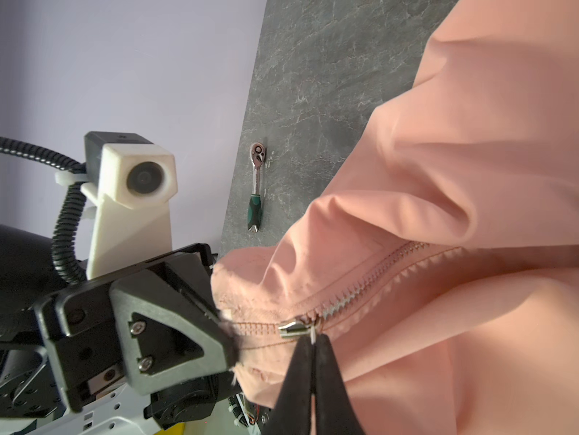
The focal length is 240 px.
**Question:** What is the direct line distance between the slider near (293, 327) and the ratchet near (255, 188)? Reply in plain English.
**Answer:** The straight-line distance between the slider near (293, 327) and the ratchet near (255, 188) is 0.361 m.

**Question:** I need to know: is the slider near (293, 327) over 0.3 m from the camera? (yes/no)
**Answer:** No.

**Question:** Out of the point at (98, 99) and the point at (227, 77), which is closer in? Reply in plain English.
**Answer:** Comparing the point at (98, 99) and the point at (227, 77), the smaller distance from the camera belongs to the point at (98, 99).

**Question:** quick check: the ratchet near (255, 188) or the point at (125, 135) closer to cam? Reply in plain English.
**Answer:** Of the ratchet near (255, 188) and the point at (125, 135), the lower depth value goes to the point at (125, 135).

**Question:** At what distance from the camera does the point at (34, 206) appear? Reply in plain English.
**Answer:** The depth of the point at (34, 206) is 0.478 m.

